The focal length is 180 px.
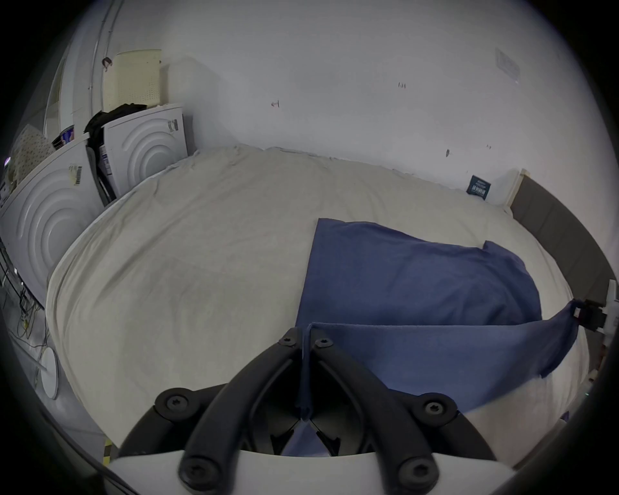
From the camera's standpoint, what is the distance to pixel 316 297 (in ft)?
0.800

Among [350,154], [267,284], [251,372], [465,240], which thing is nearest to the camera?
[251,372]

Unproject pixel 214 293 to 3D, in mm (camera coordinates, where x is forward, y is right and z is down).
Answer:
(234, -136, 64)

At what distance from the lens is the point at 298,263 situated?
28.9cm

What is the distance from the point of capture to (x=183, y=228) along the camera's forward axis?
12.94 inches

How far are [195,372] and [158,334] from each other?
0.080 m

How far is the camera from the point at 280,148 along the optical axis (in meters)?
0.879

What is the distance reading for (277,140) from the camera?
0.930m

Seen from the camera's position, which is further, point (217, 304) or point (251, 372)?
point (217, 304)

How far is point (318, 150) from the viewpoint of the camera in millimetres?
926

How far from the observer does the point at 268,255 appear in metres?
0.295

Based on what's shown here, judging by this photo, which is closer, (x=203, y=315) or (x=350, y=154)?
(x=203, y=315)

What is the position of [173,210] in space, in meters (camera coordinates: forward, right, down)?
(0.371, -0.340, -0.094)

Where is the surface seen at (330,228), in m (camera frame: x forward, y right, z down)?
(0.354, 0.041, -0.039)

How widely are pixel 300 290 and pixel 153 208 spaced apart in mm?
468

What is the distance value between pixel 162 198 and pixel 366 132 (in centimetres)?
94.4

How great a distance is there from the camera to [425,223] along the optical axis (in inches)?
16.38

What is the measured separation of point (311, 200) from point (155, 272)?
14.56 inches

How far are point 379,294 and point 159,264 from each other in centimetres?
36.9

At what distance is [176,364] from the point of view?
0.497ft

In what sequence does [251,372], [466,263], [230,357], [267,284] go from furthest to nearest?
[466,263] > [267,284] > [230,357] > [251,372]

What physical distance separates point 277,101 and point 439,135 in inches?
35.30

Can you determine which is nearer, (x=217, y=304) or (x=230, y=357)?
(x=230, y=357)
